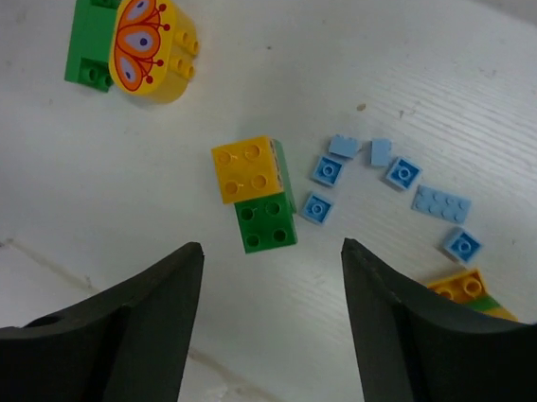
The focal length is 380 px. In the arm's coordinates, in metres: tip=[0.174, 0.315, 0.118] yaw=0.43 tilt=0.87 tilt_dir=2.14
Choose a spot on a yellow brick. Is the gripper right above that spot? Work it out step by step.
Yellow brick: pixel (248, 173)
Spot straight below the gripper: (295, 231)
Offset right in the image ≈ -0.022 m
Offset up in the image ≈ 0.033 m
Image right, in the arm's axes = (cos(yaw), sin(yaw)) = (cos(0.43), sin(0.43)) = (0.909, 0.417)
Image up, in the arm's axes = (-sin(yaw), cos(yaw)) = (-0.417, 0.909)
Move = offset right × image right + offset up × image up = -0.022 × (0.909, 0.417) + 0.033 × (-0.417, 0.909) = (-0.034, 0.021) m
Target = tip + move = (0.174, 0.315) + (-0.034, 0.021) = (0.140, 0.336) m
Distance to move = √((-0.034)² + 0.021²) = 0.040 m
Lined up (within 0.02 m)? 0.040 ≥ 0.02, so no
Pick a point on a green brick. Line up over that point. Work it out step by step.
Green brick: pixel (265, 218)
Spot straight below the gripper: (295, 231)
Offset right in the image ≈ -0.017 m
Offset up in the image ≈ 0.008 m
Image right, in the arm's axes = (cos(yaw), sin(yaw)) = (cos(0.43), sin(0.43)) = (0.909, 0.417)
Image up, in the arm's axes = (-sin(yaw), cos(yaw)) = (-0.417, 0.909)
Move = offset right × image right + offset up × image up = -0.017 × (0.909, 0.417) + 0.008 × (-0.417, 0.909) = (-0.019, 0.000) m
Target = tip + move = (0.174, 0.315) + (-0.019, 0.000) = (0.155, 0.315) m
Distance to move = √((-0.019)² + 0.000²) = 0.019 m
Already lined up (within 0.02 m)? 0.019 < 0.02, so yes
